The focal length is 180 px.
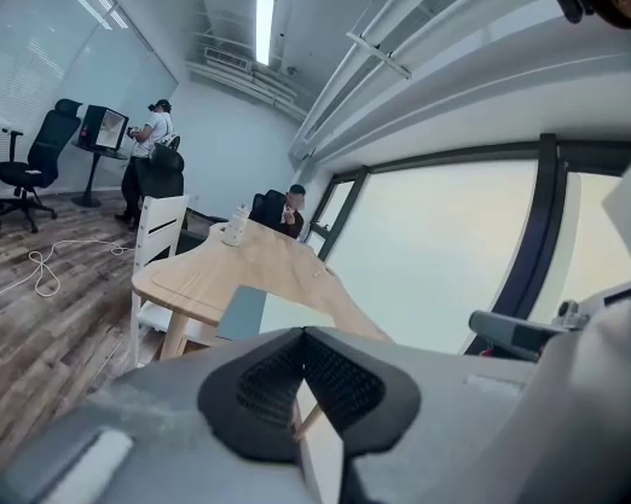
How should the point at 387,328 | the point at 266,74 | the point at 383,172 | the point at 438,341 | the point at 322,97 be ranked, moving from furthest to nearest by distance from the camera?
the point at 266,74 → the point at 383,172 → the point at 322,97 → the point at 387,328 → the point at 438,341

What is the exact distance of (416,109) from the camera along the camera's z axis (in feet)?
2.913

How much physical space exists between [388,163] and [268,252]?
4.362ft

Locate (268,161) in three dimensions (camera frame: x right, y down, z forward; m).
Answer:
(-0.878, -1.744, 3.159)

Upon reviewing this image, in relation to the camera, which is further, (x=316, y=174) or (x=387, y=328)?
(x=316, y=174)

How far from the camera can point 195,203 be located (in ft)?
9.909

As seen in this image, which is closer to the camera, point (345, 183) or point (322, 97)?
point (322, 97)

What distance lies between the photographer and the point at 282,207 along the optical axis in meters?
1.845

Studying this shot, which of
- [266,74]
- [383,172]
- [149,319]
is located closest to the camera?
[149,319]

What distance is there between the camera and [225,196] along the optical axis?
3.133 meters

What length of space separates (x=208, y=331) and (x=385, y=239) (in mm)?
1227

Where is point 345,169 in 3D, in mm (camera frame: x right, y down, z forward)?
(398, -1052, 2202)

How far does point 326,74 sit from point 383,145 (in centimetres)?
198.9

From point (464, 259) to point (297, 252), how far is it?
0.955 metres

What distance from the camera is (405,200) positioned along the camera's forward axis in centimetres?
125.5

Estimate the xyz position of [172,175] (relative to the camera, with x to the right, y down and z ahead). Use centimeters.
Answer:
(-98.8, -51.5, 97.0)

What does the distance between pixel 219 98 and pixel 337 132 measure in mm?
2692

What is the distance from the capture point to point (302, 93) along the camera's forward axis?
256.8cm

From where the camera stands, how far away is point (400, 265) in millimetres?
1107

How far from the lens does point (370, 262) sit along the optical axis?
1373mm

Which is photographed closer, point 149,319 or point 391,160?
point 149,319

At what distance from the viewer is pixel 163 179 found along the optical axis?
34.42 inches

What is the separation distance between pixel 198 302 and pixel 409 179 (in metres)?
1.516
